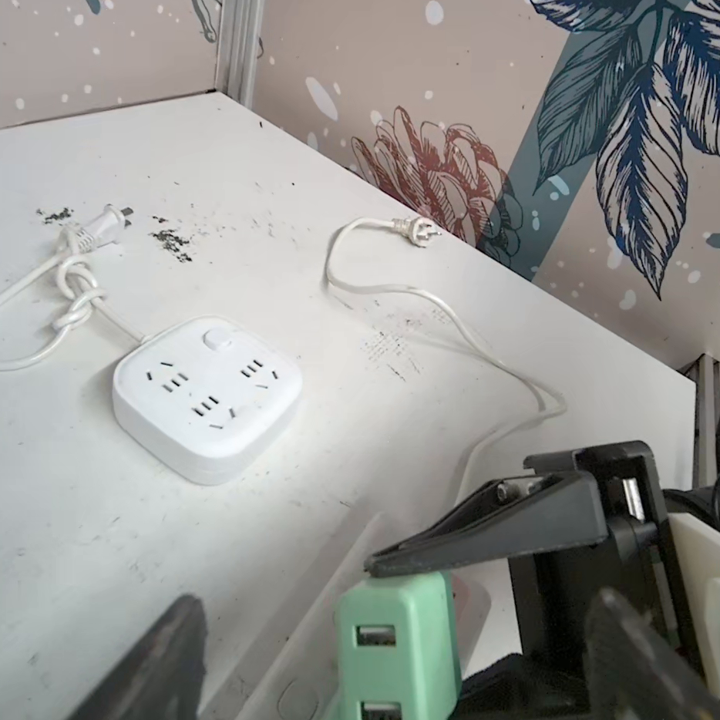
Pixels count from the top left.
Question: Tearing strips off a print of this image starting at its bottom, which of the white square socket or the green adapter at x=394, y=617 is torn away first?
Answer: The green adapter.

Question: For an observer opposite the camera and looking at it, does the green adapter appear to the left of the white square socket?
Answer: Yes.

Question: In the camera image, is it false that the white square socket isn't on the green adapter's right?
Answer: No.

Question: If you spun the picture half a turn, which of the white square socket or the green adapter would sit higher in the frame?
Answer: The green adapter.

